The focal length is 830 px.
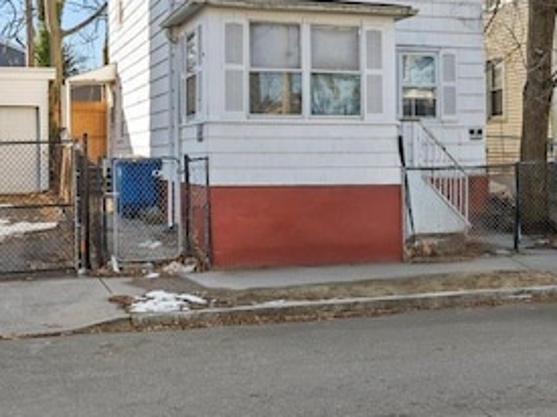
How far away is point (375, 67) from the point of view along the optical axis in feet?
39.7

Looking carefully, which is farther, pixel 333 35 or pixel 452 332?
pixel 333 35

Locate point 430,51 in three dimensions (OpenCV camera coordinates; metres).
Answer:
(2.93, -3.04, 15.92)

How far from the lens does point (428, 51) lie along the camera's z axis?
15.9m

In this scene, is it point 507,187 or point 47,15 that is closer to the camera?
point 507,187

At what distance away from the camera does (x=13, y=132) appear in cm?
2131

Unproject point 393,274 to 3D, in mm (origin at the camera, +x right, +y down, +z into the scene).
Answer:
(1515, 855, 11002)

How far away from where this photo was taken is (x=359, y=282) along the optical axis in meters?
10.5

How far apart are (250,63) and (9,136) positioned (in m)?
11.6

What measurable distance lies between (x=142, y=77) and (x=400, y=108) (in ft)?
18.1

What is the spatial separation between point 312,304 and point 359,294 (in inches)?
29.3

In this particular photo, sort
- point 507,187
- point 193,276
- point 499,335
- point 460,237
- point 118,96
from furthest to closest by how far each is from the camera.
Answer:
point 118,96
point 507,187
point 460,237
point 193,276
point 499,335

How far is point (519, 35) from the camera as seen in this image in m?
19.4

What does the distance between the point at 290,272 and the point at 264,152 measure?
175 cm

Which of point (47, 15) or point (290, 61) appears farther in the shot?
point (47, 15)

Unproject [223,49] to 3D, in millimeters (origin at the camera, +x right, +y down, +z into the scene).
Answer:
(-761, -2214, 11483)

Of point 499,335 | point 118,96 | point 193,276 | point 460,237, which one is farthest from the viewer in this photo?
point 118,96

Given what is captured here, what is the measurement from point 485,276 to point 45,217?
9763mm

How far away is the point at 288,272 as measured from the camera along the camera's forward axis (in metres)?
11.2

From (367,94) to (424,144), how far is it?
148 inches

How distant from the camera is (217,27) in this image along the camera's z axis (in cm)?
1146

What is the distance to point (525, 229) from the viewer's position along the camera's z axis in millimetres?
14477

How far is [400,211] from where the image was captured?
12.3 meters
